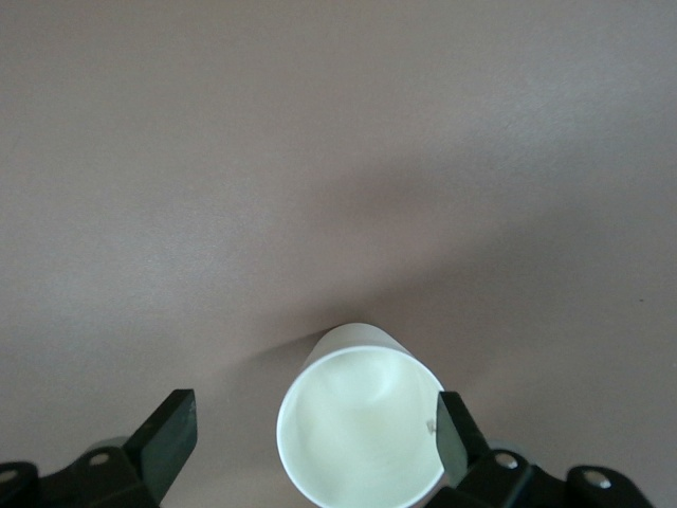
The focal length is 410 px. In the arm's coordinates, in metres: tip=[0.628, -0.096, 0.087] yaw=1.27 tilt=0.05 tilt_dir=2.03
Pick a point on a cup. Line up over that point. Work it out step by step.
Cup: pixel (355, 418)
Going straight down, the gripper lands at: (319, 351)
Error right in the image ≈ 0.021 m
Error up in the image ≈ -0.040 m
Image right, in the arm's axes = (cos(yaw), sin(yaw)) = (cos(1.27), sin(1.27)) = (0.296, 0.955)
Image up, in the arm's axes = (-sin(yaw), cos(yaw)) = (-0.955, 0.296)
Move = error right × image right + error up × image up = 0.021 × (0.296, 0.955) + (-0.040) × (-0.955, 0.296) = (0.044, 0.008) m
Target = tip + move = (0.628, -0.096) + (0.044, 0.008) = (0.672, -0.088) m
Length of the move = √(0.044² + 0.008²) = 0.045 m
Lined up to begin with (within 0.02 m)? 0.045 ≥ 0.02, so no
